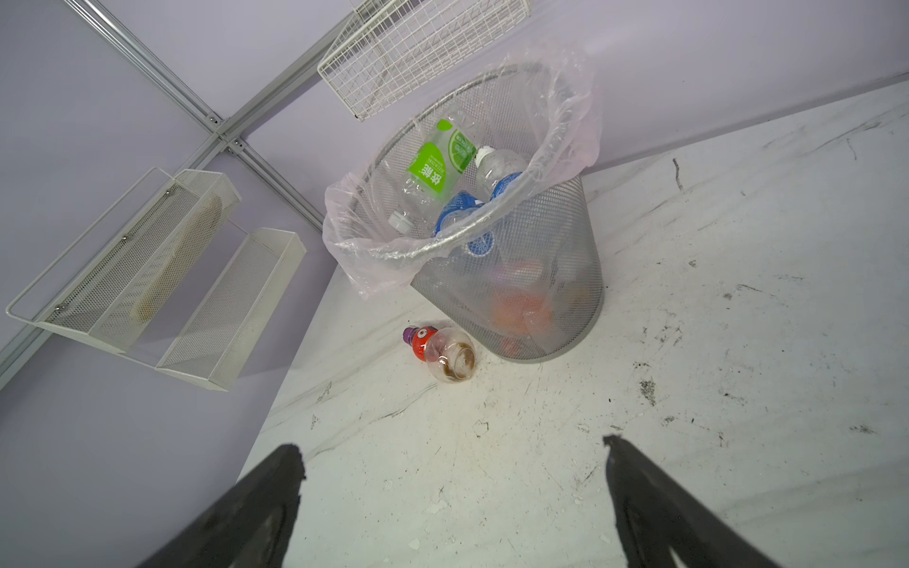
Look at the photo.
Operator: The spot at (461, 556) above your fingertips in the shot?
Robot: No.
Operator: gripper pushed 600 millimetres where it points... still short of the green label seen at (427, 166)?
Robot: No.
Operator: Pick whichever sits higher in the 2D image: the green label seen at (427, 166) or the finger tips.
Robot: The green label seen at (427, 166) is higher in the 2D image.
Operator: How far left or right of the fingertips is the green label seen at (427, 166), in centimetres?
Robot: 2.1 centimetres to the left to line up with the green label seen at (427, 166).
